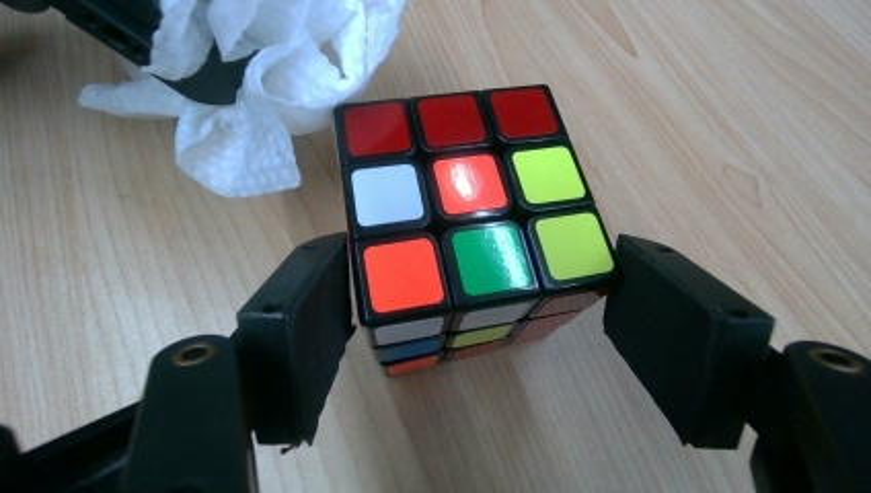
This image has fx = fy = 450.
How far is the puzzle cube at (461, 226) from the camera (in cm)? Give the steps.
True size ~ 4.8 cm
Edge pixels: (349, 242), (596, 209)
Size in pixels = sqrt((596 - 349)**2 + (242 - 209)**2) = 249 px
Depth = focal length * true size / size in pixels = 450 * 4.8 / 249 = 8.7 cm
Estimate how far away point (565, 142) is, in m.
0.093
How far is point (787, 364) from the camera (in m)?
0.060
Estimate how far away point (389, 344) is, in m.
0.087
